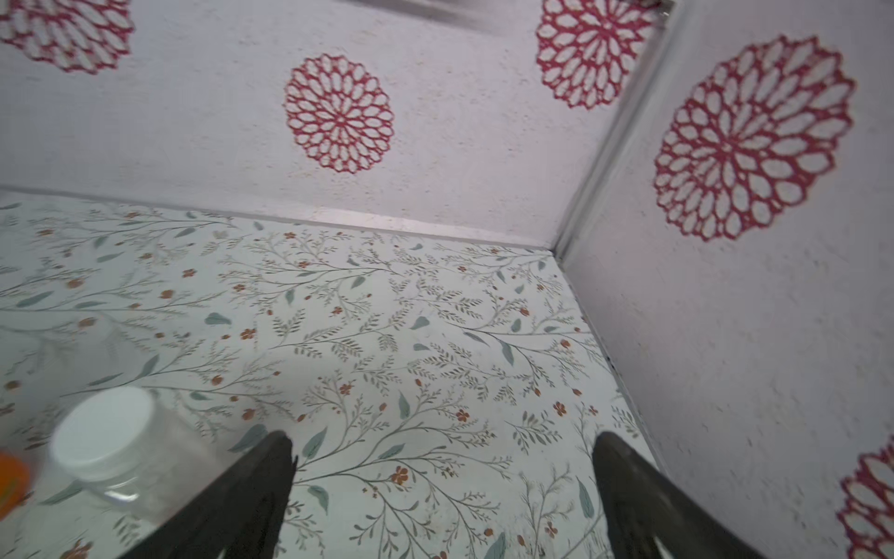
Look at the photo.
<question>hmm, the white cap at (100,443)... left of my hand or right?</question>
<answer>left</answer>
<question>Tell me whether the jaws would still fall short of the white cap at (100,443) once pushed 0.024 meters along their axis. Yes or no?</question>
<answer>yes</answer>
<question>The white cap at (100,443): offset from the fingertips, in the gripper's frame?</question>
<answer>0.182 meters to the left / 0.061 meters down / 0.046 meters forward</answer>
